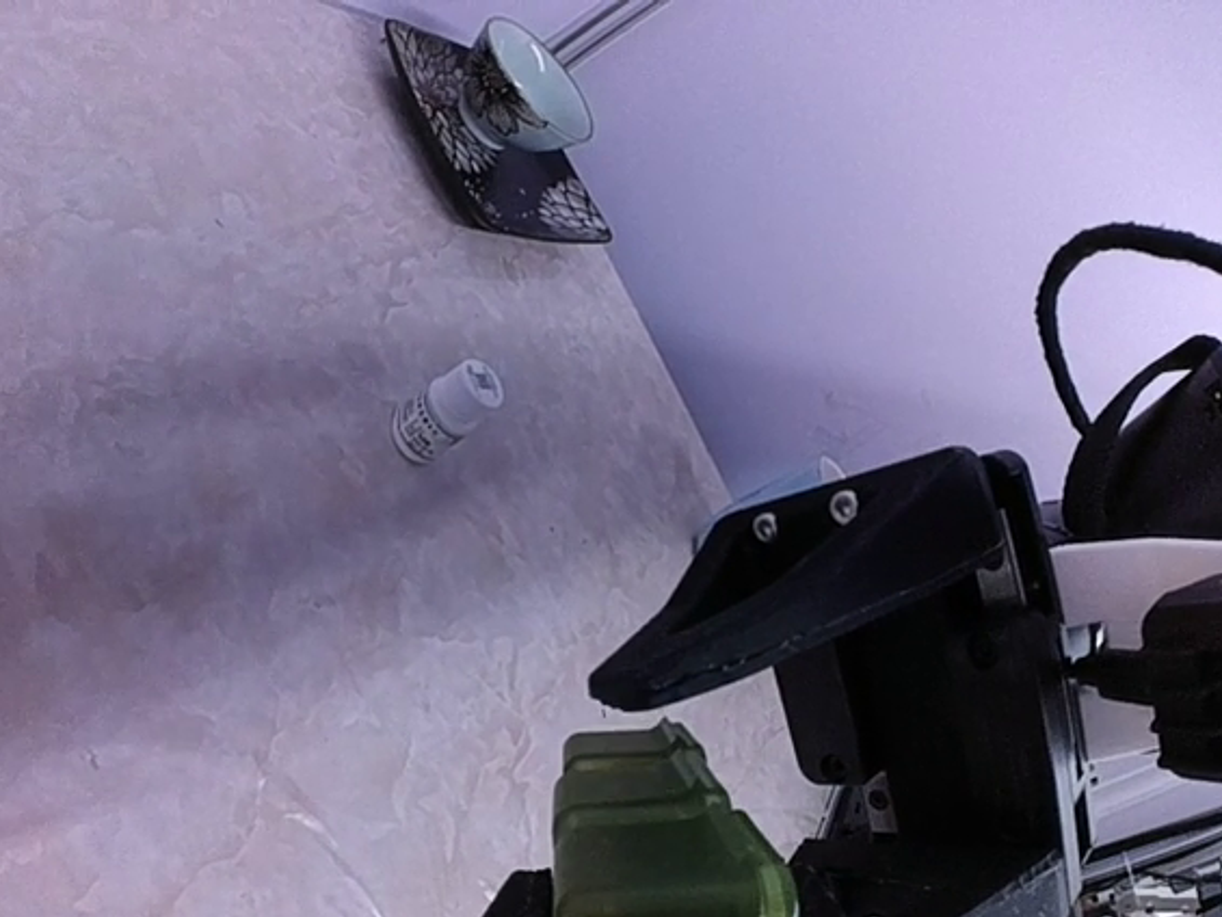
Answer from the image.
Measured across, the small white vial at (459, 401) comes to 2.7 cm.
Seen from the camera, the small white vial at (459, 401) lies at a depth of 32.4 cm.
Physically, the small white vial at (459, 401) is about 5.7 cm in length.
